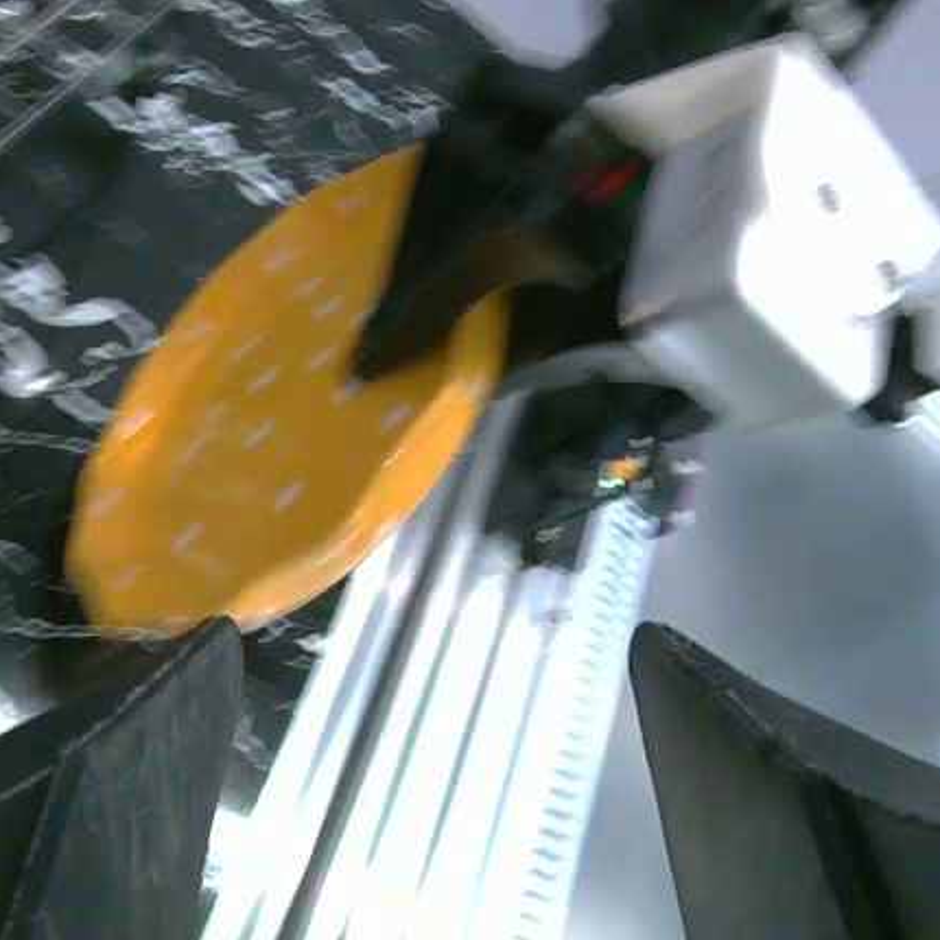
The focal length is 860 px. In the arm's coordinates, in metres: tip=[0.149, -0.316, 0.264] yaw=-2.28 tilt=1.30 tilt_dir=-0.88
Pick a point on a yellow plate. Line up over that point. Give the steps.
Yellow plate: at (248, 473)
Spot straight below the gripper: (130, 775)
Gap right in the image ≈ 0.001 m
Gap up in the image ≈ 0.088 m
Image right, in the arm's axes = (cos(yaw), sin(yaw)) = (cos(-2.28), sin(-2.28)) = (-0.651, -0.759)
Image up, in the arm's axes = (-sin(yaw), cos(yaw)) = (0.759, -0.651)
Move = gap right × image right + gap up × image up = 0.001 × (-0.651, -0.759) + 0.088 × (0.759, -0.651) = (0.066, -0.058) m
New position = tip + move = (0.149, -0.316) + (0.066, -0.058) = (0.215, -0.374) m
Distance to move = √(0.066² + (-0.058)²) = 0.088 m
Lined up to begin with (within 0.02 m)? 0.088 ≥ 0.02, so no
